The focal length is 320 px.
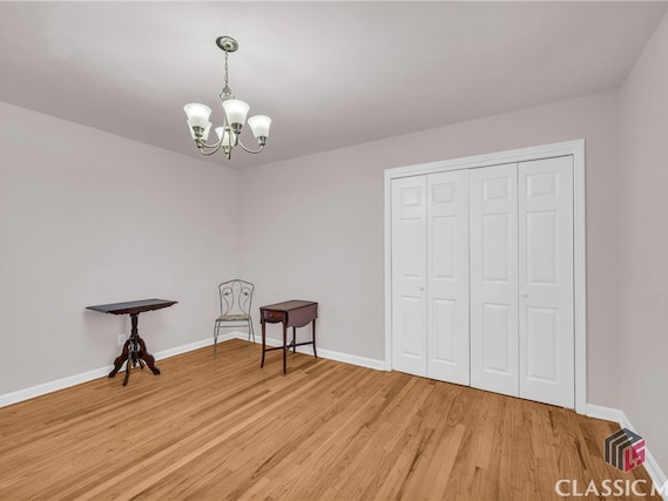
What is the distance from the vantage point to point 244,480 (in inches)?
72.5

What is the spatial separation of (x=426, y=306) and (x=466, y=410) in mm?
1017

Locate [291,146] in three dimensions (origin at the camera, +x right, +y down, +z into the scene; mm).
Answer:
(-511, -1241, 3821)

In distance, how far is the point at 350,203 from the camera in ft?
12.7

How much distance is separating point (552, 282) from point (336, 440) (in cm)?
220

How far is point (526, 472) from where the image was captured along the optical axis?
1.94m

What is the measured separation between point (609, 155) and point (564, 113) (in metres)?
0.50

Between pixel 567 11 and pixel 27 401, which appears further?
pixel 27 401

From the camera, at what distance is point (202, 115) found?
75.8 inches

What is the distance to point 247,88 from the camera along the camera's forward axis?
2.48 metres

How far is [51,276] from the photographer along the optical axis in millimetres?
2963

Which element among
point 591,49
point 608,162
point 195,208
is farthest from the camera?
point 195,208

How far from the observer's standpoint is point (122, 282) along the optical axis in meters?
3.52

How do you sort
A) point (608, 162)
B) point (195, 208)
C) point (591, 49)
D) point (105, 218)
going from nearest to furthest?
point (591, 49) → point (608, 162) → point (105, 218) → point (195, 208)

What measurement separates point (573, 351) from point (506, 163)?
5.57 feet

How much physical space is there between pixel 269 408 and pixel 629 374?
2.70m

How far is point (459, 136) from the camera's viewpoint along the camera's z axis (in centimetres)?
321

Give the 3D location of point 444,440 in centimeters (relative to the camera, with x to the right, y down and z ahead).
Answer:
(76, 132, 226)

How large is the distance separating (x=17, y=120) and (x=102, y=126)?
0.64m

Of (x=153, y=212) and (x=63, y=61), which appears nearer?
(x=63, y=61)

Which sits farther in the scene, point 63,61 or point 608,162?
point 608,162

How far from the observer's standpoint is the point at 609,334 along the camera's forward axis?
8.54 ft

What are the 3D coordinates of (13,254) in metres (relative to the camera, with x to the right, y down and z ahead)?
(-2.81, 0.03, 2.74)
